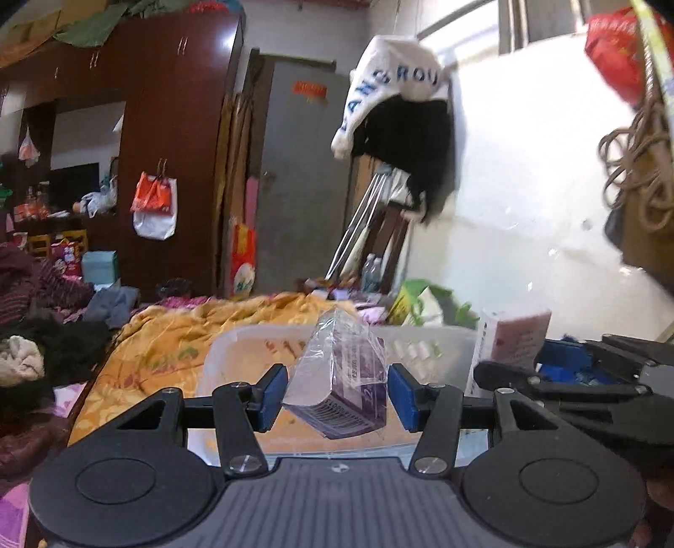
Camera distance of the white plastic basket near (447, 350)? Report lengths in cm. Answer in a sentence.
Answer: Looking through the camera, the white plastic basket near (447, 350) is about 32.8 centimetres away.
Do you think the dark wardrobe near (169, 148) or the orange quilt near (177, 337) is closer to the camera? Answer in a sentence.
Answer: Weighing the dark wardrobe near (169, 148) against the orange quilt near (177, 337) for camera distance, the nearer is the orange quilt.
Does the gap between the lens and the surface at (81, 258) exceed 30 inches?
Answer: Yes.
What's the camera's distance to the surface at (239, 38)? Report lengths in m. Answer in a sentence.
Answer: From the lens, the surface at (239, 38) is about 1.718 metres away.
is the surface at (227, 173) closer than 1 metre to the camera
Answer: No.
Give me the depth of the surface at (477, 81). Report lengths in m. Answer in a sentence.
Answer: From the viewpoint of this photo, the surface at (477, 81) is 0.925 metres away.
